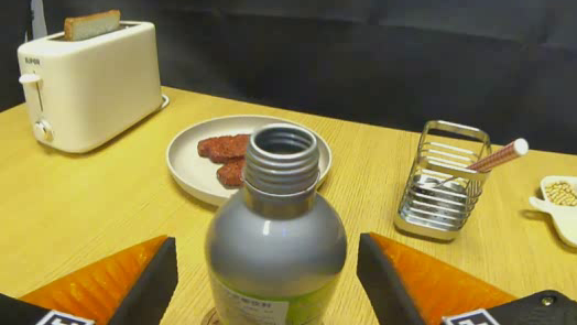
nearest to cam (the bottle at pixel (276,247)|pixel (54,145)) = The bottle at pixel (276,247)
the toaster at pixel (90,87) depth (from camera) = 0.41 metres
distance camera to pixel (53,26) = 0.82 metres
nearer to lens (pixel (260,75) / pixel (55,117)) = Pixel (55,117)
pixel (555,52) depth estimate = 0.46 metres
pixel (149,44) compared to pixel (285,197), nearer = Pixel (285,197)
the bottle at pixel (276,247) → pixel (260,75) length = 0.60 metres
